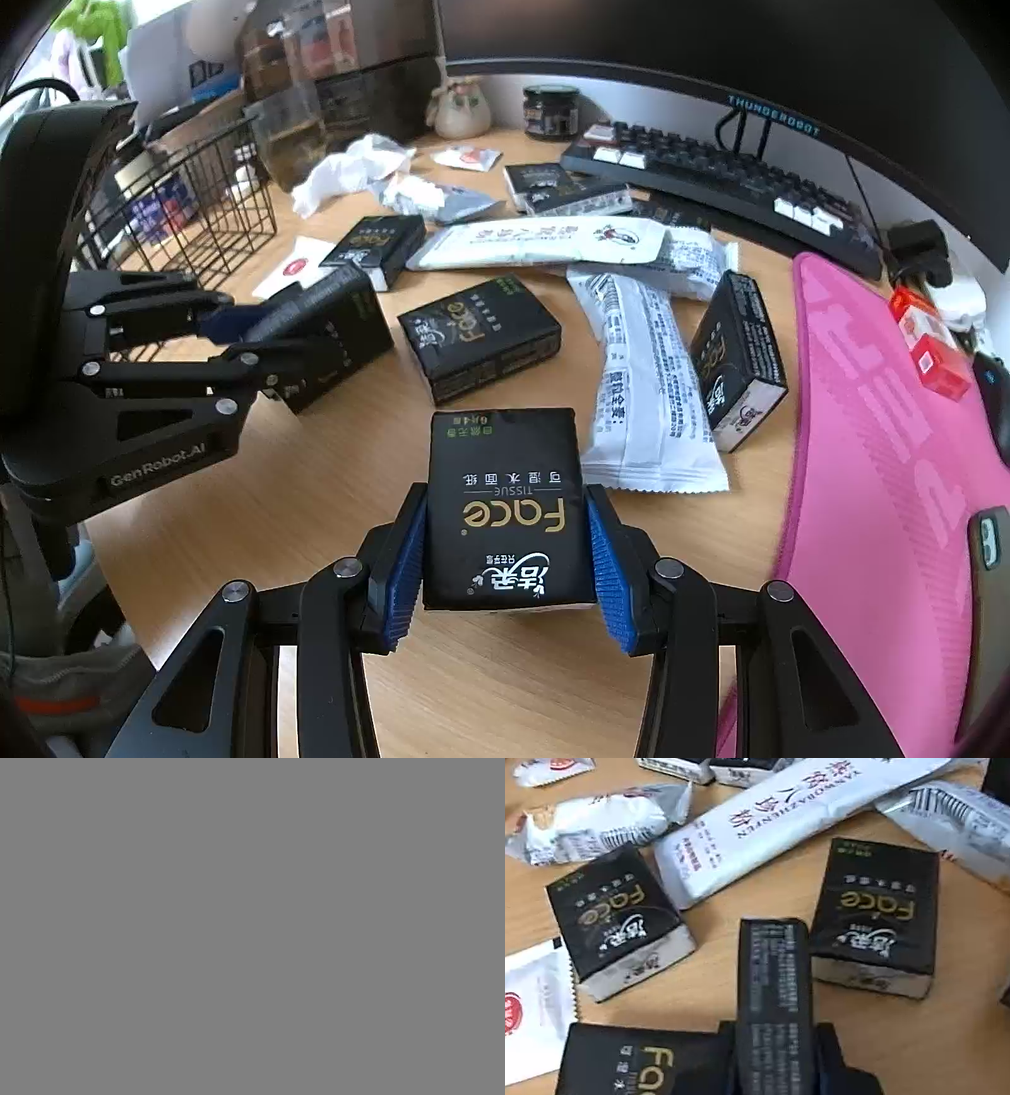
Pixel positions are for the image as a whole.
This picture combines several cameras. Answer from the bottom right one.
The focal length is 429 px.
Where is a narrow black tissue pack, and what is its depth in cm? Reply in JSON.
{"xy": [775, 1027], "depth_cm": 10.5}
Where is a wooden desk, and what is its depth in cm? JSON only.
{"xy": [950, 1075], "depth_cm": 13.5}
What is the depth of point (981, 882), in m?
0.186
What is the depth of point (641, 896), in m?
0.169
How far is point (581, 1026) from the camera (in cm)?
13.7
